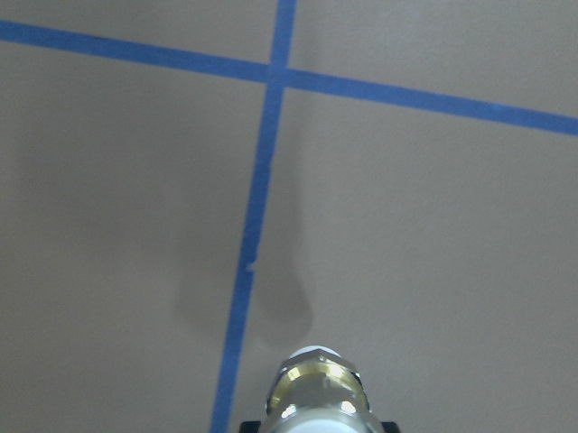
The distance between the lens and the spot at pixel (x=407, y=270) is 23.1 centimetres.
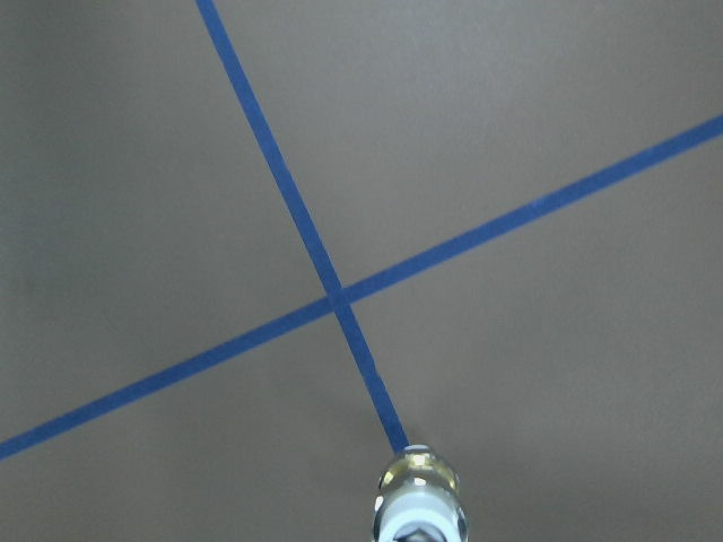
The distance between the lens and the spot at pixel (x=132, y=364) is 31.6 centimetres.
